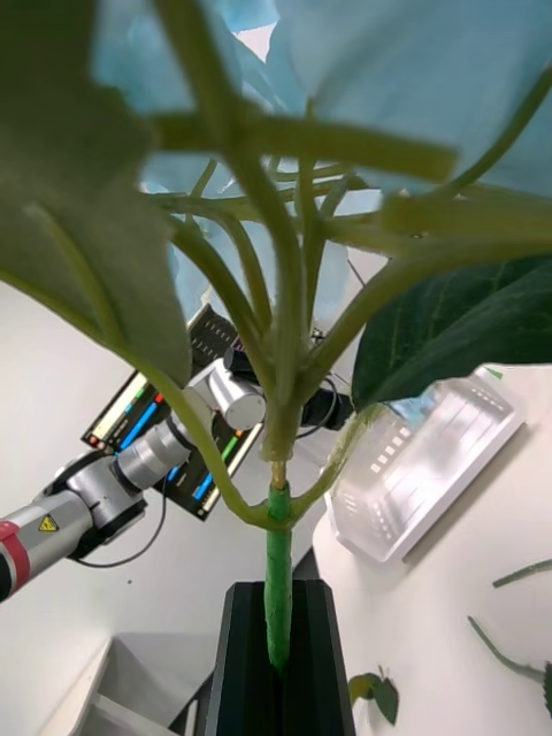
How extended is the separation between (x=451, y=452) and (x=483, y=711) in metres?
0.40

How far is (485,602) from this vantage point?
57.0cm

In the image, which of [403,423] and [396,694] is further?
[403,423]

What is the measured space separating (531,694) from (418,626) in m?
0.20

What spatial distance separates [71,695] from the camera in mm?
2668

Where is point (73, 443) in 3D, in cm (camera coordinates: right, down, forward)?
(-108.9, 40.8, 248.8)

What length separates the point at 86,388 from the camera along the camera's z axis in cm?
246.0

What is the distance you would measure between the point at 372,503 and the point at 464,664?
394mm

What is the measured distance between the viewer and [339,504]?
86.3 centimetres

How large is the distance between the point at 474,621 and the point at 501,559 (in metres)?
0.09

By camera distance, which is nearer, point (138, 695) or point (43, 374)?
point (43, 374)

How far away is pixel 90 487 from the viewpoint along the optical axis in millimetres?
658

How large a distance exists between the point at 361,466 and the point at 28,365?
6.919 ft

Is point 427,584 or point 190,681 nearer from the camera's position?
point 427,584

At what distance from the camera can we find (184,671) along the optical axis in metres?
2.91

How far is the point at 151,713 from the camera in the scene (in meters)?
2.96

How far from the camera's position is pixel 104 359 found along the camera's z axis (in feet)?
8.03

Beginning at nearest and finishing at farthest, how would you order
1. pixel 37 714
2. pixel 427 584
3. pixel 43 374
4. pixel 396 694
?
pixel 396 694 → pixel 427 584 → pixel 43 374 → pixel 37 714

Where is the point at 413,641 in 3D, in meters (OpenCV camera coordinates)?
(0.203, 0.386, 0.636)

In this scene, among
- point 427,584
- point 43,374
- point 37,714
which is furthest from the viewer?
point 37,714

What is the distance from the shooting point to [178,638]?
283.4 cm

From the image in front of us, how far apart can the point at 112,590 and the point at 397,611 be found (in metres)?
2.45

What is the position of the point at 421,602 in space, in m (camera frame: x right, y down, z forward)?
(0.225, 0.346, 0.667)
